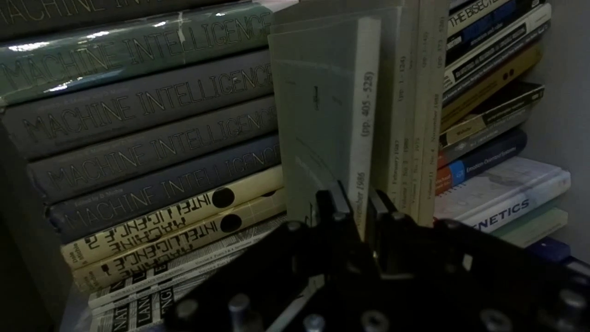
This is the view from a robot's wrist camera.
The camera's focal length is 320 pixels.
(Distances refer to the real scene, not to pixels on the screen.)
Measured point to point, point (564,196) and point (523,162) are 72 mm apart.
Point (35,67) and point (211,224) are 197 mm apart.
From where the picture was taken, point (35,67) is about 234 mm away.
Judging by eye, point (228,250) is 342 mm from the camera.
Of point (523,162) and point (223,145), the one in front from the camera's view is point (223,145).
